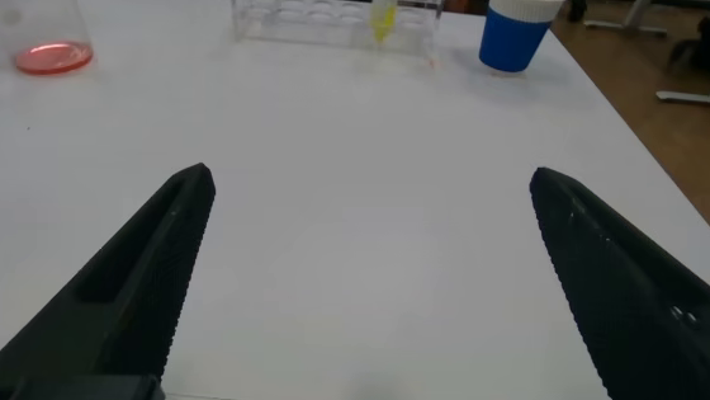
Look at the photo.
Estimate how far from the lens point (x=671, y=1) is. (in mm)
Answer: Estimated at 3209 mm.
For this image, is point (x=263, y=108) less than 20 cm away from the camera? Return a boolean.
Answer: false
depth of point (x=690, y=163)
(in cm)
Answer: 169.5 cm.
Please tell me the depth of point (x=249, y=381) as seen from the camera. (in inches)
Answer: It's roughly 8.4 in from the lens.
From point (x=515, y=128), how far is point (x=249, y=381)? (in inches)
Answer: About 13.2 in, straight-line.
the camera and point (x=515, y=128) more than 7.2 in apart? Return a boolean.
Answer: true
